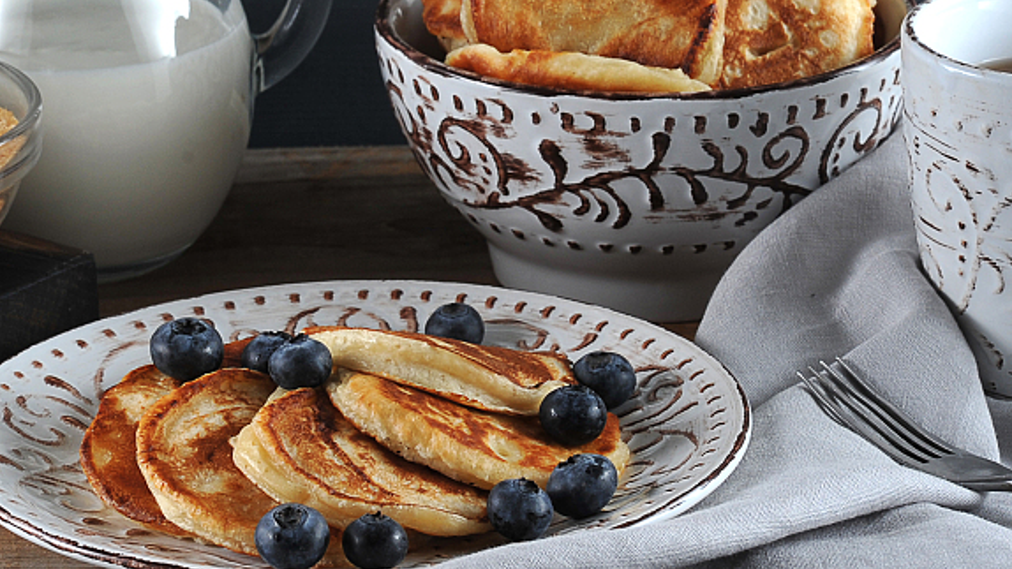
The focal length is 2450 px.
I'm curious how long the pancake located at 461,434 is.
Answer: 2.9 inches
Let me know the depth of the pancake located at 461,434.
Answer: 23.6 inches
